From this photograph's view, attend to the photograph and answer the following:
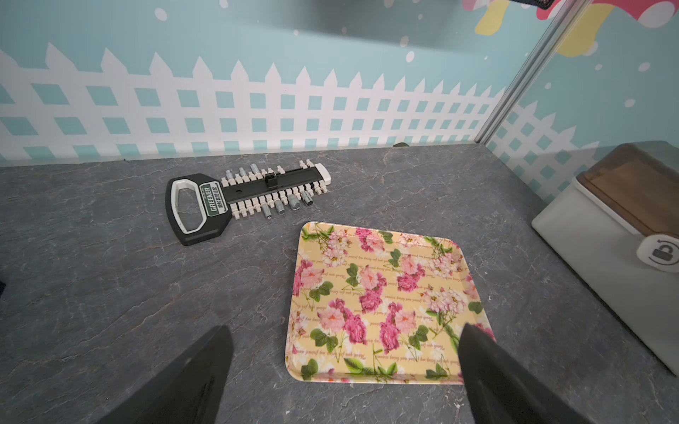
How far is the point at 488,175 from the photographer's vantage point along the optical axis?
66.0 centimetres

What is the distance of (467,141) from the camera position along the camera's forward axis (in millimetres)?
828

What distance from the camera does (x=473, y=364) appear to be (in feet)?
0.271

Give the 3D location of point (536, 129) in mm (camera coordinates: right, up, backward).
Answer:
(563, 207, -690)

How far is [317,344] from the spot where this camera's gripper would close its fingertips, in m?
0.235

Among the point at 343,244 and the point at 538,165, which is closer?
the point at 343,244

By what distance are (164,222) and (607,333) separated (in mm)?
755

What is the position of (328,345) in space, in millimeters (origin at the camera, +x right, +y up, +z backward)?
(-18, -167, -300)

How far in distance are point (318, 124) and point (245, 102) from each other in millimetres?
165

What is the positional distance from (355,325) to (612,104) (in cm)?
74.5

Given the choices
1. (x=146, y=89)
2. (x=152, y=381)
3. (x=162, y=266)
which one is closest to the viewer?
(x=152, y=381)

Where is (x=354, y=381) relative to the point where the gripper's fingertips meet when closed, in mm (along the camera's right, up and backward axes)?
(14, -143, -184)

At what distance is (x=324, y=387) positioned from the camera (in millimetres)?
275

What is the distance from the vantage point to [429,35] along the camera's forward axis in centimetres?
51.6

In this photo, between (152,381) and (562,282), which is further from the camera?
(562,282)

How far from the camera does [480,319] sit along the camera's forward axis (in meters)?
0.362

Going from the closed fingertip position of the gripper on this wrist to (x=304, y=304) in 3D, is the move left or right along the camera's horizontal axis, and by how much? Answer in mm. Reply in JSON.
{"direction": "left", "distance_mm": 53}

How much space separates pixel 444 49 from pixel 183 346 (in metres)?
0.702

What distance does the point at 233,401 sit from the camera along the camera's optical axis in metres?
0.251

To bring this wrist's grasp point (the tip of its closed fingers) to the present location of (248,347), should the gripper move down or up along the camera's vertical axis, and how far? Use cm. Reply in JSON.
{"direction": "down", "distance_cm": 10.9}

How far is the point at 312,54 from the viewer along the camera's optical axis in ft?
1.504

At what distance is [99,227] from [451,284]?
1.779ft

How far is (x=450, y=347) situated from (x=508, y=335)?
0.111 metres

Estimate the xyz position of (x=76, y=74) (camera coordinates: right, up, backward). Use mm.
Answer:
(-403, 186, -358)

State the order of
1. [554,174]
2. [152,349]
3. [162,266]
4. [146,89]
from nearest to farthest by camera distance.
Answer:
[152,349], [162,266], [146,89], [554,174]

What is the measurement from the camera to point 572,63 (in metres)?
0.602

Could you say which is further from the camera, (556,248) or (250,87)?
(556,248)
